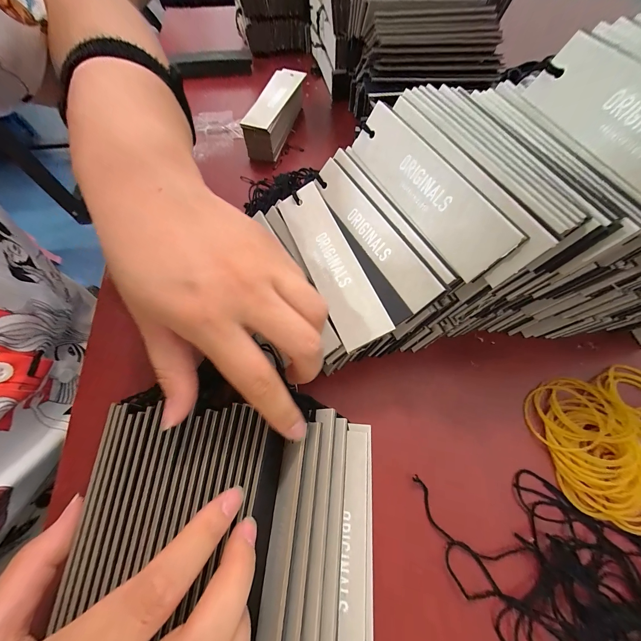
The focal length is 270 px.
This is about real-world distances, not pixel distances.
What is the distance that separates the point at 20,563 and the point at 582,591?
0.929 feet

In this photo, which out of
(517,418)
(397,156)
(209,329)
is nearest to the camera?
(209,329)

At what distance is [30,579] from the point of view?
120 mm

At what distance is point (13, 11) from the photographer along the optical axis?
16.1cm

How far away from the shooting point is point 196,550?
0.112m

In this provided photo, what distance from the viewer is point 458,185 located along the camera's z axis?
0.143 metres

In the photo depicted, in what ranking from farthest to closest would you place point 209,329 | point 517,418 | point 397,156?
point 517,418, point 397,156, point 209,329

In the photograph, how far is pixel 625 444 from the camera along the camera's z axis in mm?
173

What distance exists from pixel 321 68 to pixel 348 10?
11.7 cm

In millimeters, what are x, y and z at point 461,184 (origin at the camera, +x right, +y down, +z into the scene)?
(73, -71, 141)

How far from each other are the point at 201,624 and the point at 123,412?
0.114 metres

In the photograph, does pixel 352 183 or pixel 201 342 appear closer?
pixel 201 342

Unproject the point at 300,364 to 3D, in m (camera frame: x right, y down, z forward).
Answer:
(-0.010, 0.023, 0.139)

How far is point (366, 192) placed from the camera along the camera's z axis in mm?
182

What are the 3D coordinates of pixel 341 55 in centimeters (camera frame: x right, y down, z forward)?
(2.6, -32.3, 33.2)

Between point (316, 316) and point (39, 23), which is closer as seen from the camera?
point (316, 316)

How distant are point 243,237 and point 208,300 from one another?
0.120 ft

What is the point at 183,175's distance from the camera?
135 mm

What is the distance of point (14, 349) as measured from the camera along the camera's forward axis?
0.178m

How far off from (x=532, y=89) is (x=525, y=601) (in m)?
0.296

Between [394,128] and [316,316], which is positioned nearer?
[316,316]

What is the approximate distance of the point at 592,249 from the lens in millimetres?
132

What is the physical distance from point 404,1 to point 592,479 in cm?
42.4
